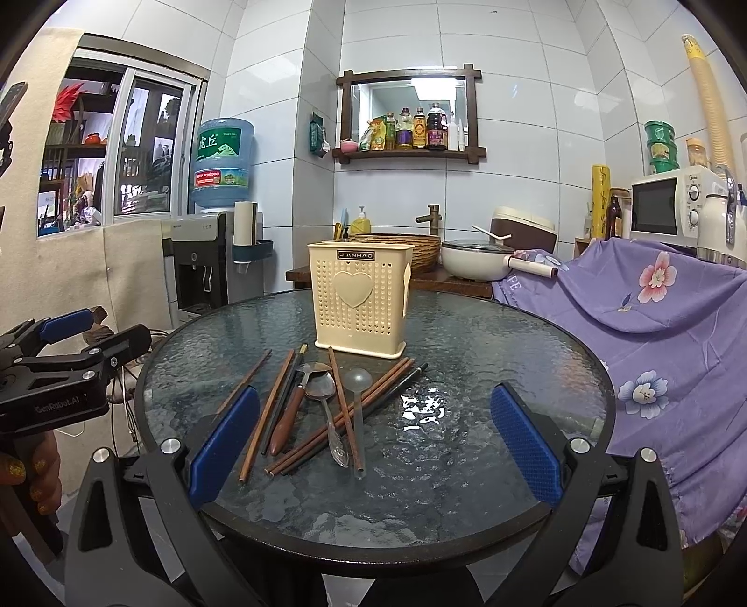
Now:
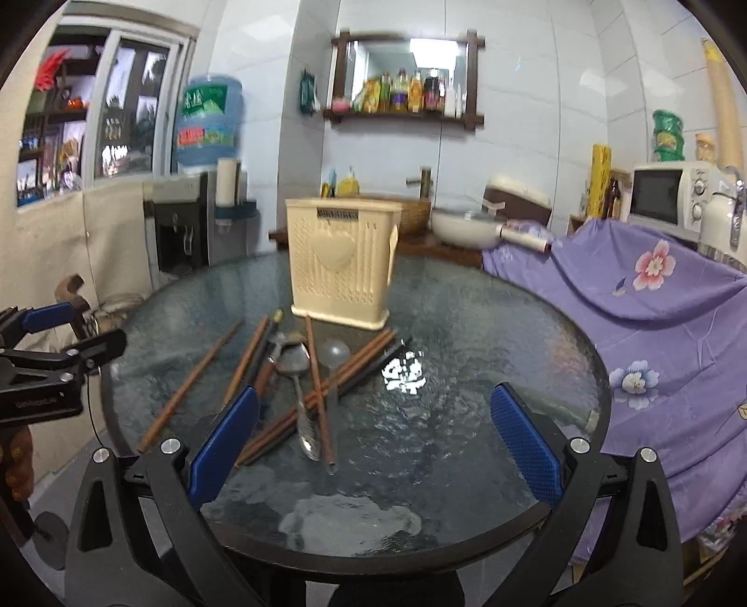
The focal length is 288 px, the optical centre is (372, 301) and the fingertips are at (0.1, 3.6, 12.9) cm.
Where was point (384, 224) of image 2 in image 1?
[397, 262]
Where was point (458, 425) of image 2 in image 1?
[471, 436]
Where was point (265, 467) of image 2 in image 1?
[298, 475]
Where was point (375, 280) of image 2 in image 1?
[392, 314]
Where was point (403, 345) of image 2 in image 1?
[419, 371]
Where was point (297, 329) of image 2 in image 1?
[322, 360]
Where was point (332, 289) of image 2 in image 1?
[352, 323]
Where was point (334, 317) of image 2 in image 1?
[356, 349]
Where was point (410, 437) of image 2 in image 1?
[429, 447]
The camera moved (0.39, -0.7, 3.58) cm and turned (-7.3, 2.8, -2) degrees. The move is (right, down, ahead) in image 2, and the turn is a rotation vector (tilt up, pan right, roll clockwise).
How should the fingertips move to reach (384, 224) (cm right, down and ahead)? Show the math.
Match in image 1: (397, 262)
Lens distortion: small
With the camera's turn undone = (397, 262) rotated by (7.3, -2.8, 2) degrees = (385, 225)
Shift in x = 385 - 384 = 1 px, too small to triangulate
Depth ≈ 32.4 cm
Right of the camera ≈ 1.3 cm
Down from the camera ≈ -8.9 cm
From the fingertips = (right, down, depth) - fingertips = (1.3, -8.9, 32.4) - (0.1, 3.6, 12.9) = (1.2, -12.5, 19.5) cm
Would the fingertips close on that exact spot? no
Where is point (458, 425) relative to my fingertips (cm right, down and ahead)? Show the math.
Match in image 1: (471, 436)
Lens distortion: too large to triangulate
Depth ≈ 22.6 cm
Right of the camera ≈ 7.4 cm
Down from the camera ≈ 10.8 cm
From the fingertips = (right, down, depth) - fingertips = (7.4, 10.8, 22.6) - (0.1, 3.6, 12.9) = (7.3, 7.2, 9.7) cm
Would the fingertips close on that exact spot? no
